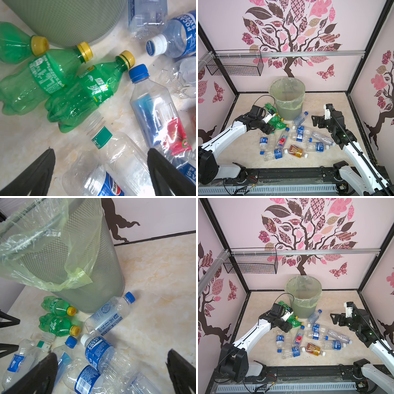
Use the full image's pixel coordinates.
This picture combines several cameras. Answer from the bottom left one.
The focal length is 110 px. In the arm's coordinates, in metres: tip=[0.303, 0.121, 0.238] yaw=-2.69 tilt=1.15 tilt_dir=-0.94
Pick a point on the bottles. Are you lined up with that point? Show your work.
Bottles: at (107, 317)
Spot straight below the gripper: (146, 374)
Offset right in the picture: about -0.076 m
Offset up in the picture: about 0.123 m
Picture right, in the arm's axes = (cos(yaw), sin(yaw)) = (cos(-2.69), sin(-2.69)) = (-0.900, -0.436)
Picture up, in the arm's axes = (-sin(yaw), cos(yaw)) = (0.436, -0.900)
Move = offset right * picture right + offset up * picture up = -0.076 * (-0.900, -0.436) + 0.123 * (0.436, -0.900) = (0.122, -0.078) m
Target = tip + move = (0.303, 0.121) + (0.122, -0.078) = (0.425, 0.043) m
Distance to move = sqrt(0.122^2 + (-0.078)^2) = 0.145 m
Lined up (within 0.02 m)? 0.145 >= 0.02, so no
